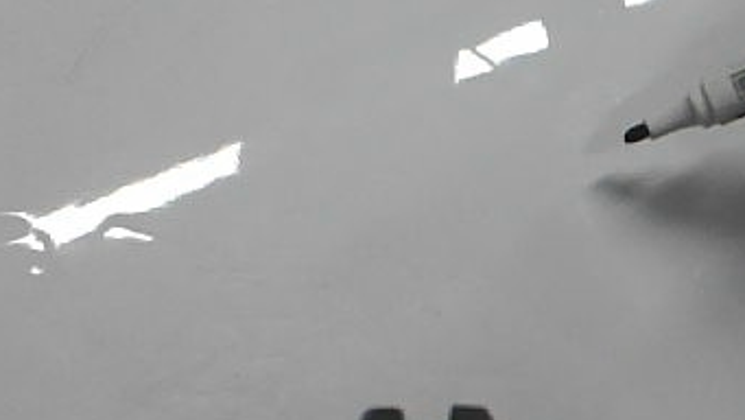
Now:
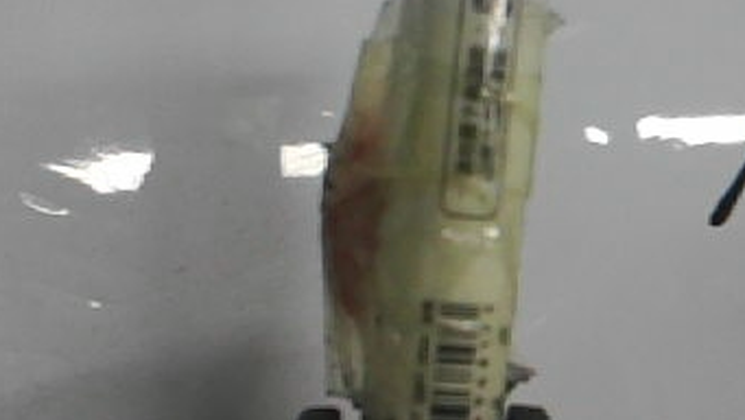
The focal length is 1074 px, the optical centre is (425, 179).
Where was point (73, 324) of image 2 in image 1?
[291, 336]
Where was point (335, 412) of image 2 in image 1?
on the gripper
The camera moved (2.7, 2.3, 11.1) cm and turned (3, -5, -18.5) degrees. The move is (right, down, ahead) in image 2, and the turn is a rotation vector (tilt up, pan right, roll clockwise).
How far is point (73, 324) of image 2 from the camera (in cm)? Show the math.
Match in image 1: (291, 336)
Lens distortion: small
Without the rotation = (291, 336) rotated by (-3, 5, 18.5) degrees = (331, 355)
Shift in x = 331 - 73 = 258 px
Pixels from centre = 331 - 425 = -94 px
Depth = (focal length * move right - pixels from centre * move ahead) / shift = (1074 * 2.7 - (-94) * 11.1) / 258 = (2899.8 - (-1043.4)) / 258 = 3943.2 / 258 = 15.3 cm
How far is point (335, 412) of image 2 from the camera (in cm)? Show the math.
Match in image 1: it moves with the camera, so can't triangulate
Depth ≈ 11.0 cm
